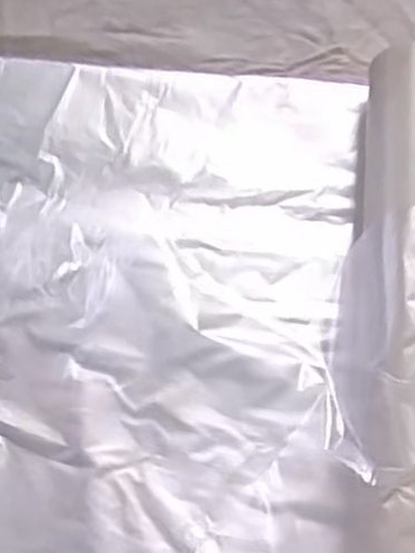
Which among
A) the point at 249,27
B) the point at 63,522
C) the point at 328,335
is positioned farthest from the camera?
the point at 249,27

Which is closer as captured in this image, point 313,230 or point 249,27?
point 313,230

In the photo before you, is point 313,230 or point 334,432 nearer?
point 334,432

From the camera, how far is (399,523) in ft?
1.042

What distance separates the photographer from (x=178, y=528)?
0.342 metres

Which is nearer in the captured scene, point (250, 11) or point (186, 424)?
point (186, 424)

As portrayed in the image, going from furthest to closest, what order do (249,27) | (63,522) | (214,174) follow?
(249,27) → (214,174) → (63,522)

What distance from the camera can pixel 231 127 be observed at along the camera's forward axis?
1.441 ft

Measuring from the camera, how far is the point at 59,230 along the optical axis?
40.3 centimetres

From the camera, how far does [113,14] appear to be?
47.8 cm

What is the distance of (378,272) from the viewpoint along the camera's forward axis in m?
0.376

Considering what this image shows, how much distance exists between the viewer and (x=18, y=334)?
0.380m

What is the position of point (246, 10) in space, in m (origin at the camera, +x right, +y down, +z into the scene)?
(0.022, -0.146, 0.482)

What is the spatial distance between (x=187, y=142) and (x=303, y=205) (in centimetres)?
6.8

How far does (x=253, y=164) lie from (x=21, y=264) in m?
0.130

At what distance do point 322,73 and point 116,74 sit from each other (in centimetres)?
11.2

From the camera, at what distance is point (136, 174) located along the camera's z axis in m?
0.425

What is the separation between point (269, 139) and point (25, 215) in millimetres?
132

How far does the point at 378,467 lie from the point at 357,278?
9.5 centimetres

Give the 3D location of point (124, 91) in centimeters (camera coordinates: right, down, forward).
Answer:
(-4.4, -9.5, 44.4)

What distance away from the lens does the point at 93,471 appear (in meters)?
0.358

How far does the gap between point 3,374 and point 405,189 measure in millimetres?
207

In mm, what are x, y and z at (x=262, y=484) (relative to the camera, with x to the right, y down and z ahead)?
(25, 93, 352)
